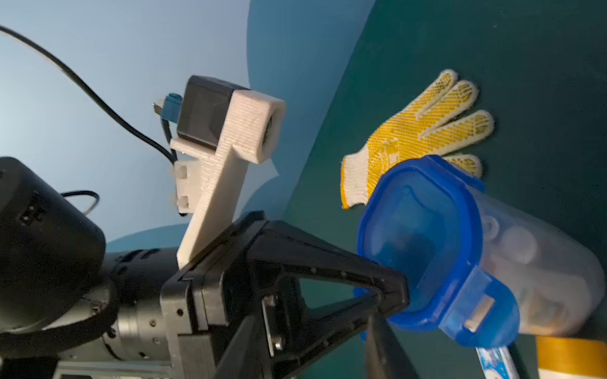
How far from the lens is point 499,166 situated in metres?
0.31

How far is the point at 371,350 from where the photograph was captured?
0.09 m

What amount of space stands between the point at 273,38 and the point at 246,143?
48.9 centimetres

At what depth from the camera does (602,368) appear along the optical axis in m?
0.21

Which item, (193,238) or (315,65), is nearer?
(193,238)

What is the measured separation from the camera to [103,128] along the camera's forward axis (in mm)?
568

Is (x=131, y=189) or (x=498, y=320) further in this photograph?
(x=131, y=189)

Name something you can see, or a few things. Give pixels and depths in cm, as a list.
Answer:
- blue lid (414, 239): 18.7 cm

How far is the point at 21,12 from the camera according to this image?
0.47 m

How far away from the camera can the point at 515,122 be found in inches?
11.85

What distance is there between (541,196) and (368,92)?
11.73 inches

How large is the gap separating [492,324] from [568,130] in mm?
184

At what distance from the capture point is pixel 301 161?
702 millimetres

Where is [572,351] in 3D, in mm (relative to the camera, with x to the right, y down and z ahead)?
(161, 88, 218)

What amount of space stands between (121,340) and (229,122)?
0.12 metres

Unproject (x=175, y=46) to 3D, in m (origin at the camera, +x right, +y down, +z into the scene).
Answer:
(-0.212, -0.224, 0.547)

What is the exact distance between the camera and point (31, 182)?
0.14 metres

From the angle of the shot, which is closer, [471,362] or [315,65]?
[471,362]
